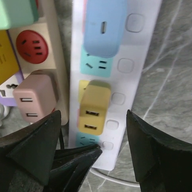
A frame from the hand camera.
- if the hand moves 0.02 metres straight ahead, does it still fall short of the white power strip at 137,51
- yes
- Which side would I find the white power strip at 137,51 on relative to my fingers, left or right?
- right
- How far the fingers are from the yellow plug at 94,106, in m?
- 0.010 metres
